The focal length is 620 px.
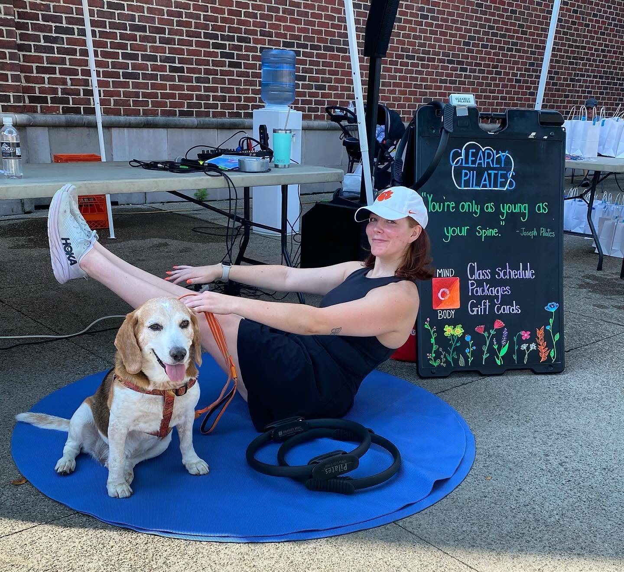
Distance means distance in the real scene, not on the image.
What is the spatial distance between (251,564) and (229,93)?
740 centimetres

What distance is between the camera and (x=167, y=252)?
6047 mm

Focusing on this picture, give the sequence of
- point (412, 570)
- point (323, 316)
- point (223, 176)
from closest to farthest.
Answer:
point (412, 570)
point (323, 316)
point (223, 176)

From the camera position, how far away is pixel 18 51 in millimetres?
6781

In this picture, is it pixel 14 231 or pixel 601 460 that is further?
pixel 14 231

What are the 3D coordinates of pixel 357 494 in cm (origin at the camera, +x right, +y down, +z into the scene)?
(18, 81, 239)

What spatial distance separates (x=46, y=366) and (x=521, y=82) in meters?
11.3

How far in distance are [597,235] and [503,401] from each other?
4.00 meters

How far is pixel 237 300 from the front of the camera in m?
2.41

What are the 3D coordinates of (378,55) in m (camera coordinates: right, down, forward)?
(0.44, -1.52, 4.09)

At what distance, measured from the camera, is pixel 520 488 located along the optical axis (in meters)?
2.51

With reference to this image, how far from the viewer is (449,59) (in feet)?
35.3

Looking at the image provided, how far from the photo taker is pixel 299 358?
8.91 feet

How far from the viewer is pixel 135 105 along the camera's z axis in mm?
7699

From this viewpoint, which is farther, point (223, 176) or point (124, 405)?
point (223, 176)

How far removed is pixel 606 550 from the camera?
2.15m

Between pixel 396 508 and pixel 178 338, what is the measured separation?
102 centimetres

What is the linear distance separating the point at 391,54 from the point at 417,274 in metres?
8.11

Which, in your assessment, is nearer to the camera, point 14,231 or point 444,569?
point 444,569

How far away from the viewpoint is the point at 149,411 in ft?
7.36

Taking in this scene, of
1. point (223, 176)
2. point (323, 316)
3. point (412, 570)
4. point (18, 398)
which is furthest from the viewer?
point (223, 176)

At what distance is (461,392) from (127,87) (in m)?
5.98

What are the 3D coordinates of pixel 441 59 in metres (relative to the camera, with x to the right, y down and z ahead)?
(2.22, -3.88, 10.64)
